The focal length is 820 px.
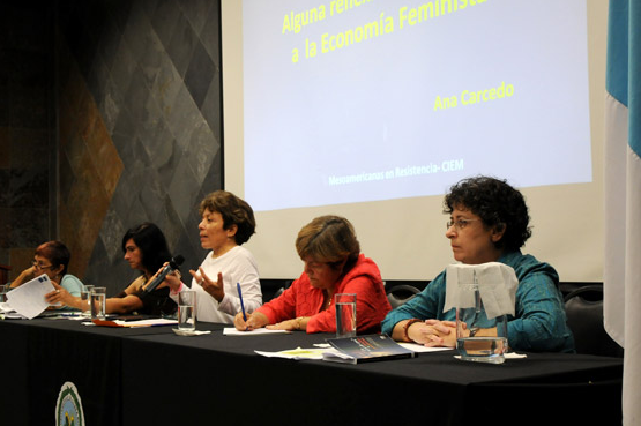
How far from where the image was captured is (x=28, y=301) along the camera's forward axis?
10.5 ft

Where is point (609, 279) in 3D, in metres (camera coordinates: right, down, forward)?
(0.58, 0.13, 1.64)

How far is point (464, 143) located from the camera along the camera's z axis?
11.4ft

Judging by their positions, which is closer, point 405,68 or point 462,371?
point 462,371

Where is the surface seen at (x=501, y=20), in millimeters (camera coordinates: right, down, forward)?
(737, -784, 3331)

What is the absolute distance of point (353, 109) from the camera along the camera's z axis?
161 inches

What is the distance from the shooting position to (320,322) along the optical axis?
250cm

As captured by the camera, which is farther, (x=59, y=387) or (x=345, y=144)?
(x=345, y=144)

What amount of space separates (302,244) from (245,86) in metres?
2.38

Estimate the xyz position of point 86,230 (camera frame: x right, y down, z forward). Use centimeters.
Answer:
(-196, 14, 683)

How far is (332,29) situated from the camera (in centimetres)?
421

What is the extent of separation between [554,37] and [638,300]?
1.84m

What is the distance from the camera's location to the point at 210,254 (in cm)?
378

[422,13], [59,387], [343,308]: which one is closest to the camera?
[343,308]

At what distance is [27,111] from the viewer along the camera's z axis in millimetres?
7231

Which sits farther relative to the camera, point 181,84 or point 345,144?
point 181,84

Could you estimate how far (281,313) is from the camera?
10.2 feet

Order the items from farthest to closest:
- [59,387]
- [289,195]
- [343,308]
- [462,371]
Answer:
1. [289,195]
2. [59,387]
3. [343,308]
4. [462,371]

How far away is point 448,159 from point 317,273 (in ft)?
3.53

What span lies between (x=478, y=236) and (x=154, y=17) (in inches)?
170

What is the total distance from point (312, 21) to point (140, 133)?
2.20 m

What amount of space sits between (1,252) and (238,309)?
426 centimetres

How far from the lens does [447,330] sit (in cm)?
200
